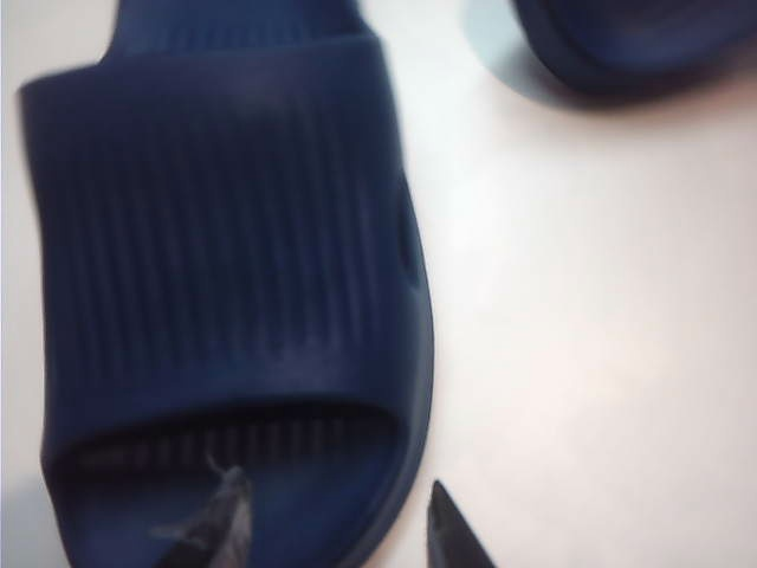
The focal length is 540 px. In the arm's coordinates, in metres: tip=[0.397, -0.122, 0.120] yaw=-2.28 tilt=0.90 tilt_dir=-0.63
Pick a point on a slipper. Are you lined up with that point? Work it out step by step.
Slipper: pixel (606, 46)
Spot straight below the gripper: (379, 505)
Offset right in the picture: about 0.086 m
Offset up in the picture: about 0.173 m
Picture right, in the arm's axes = (cos(yaw), sin(yaw)) = (cos(-2.28), sin(-2.28)) = (-0.651, -0.759)
Picture up, in the arm's axes = (-sin(yaw), cos(yaw)) = (0.759, -0.651)
Move = offset right * picture right + offset up * picture up = 0.086 * (-0.651, -0.759) + 0.173 * (0.759, -0.651) = (0.075, -0.178) m
Target = tip + move = (0.397, -0.122) + (0.075, -0.178) = (0.472, -0.300) m
Length of the move = sqrt(0.075^2 + (-0.178)^2) = 0.193 m
Lined up (within 0.02 m)? 0.193 >= 0.02, so no
